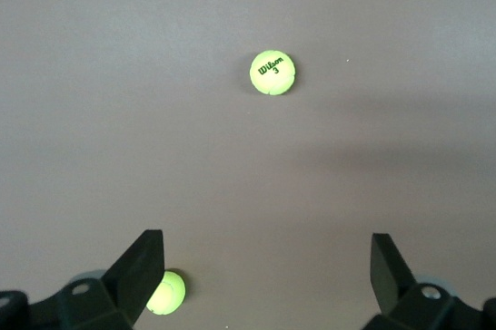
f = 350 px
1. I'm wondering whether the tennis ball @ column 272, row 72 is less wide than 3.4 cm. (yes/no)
no
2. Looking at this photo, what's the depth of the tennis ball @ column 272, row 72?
51.8 cm
